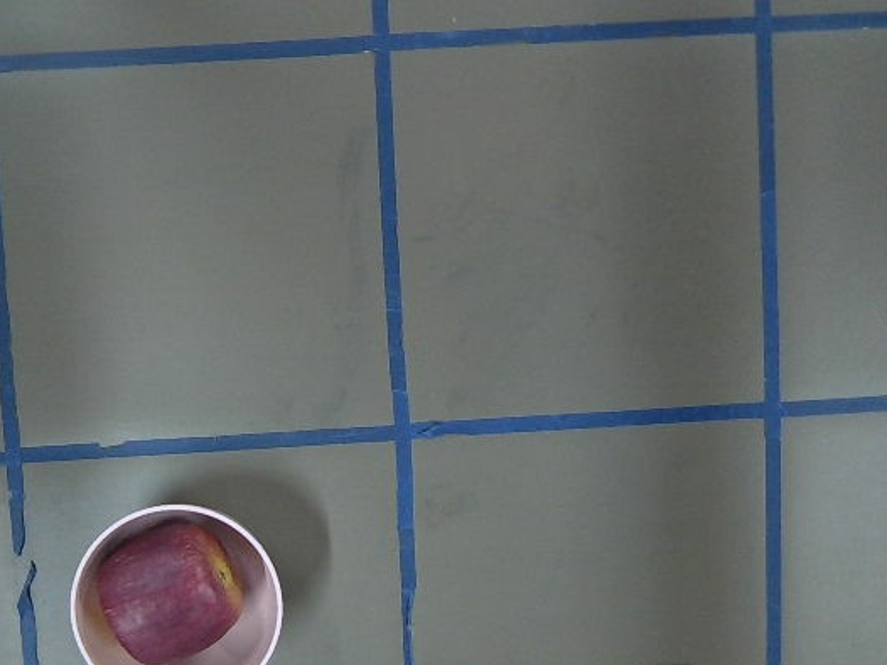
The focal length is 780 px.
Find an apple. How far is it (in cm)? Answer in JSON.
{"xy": [169, 586], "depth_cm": 43.4}
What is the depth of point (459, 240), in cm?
48.2
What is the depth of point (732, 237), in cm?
48.5
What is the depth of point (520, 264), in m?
0.484
